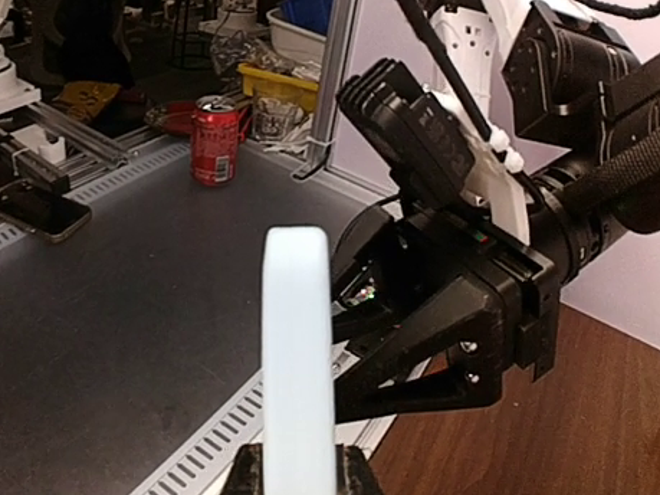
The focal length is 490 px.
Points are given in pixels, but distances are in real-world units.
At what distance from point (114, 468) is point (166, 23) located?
3587mm

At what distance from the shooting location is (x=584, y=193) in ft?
0.65

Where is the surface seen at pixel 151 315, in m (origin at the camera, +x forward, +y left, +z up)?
(0.465, 0.177, -0.070)

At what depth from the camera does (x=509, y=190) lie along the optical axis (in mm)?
179

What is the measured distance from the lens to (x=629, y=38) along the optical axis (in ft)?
1.49

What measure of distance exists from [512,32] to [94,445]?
1.419 feet

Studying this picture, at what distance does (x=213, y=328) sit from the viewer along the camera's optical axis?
1.537 feet

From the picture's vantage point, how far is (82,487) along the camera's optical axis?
1.020 feet

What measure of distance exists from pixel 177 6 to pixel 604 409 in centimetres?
353.6

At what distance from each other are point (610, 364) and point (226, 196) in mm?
547

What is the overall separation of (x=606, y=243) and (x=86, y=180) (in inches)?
24.90

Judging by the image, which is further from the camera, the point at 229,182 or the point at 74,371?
the point at 229,182

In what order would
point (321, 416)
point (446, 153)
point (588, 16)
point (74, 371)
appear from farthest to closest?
point (74, 371)
point (588, 16)
point (446, 153)
point (321, 416)

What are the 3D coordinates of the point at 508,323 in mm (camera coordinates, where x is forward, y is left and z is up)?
(176, -67, -29)

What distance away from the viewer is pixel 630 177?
0.17 meters

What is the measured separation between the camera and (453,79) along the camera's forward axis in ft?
0.49

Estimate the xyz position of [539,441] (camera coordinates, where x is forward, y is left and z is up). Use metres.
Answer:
(0.425, -0.206, -0.191)

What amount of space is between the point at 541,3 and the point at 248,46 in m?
0.78

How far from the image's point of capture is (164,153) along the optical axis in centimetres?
71.6

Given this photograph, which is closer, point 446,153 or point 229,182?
point 446,153

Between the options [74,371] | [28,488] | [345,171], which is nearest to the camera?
[28,488]

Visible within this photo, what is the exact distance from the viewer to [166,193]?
63.2cm

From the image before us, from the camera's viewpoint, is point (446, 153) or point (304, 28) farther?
point (304, 28)
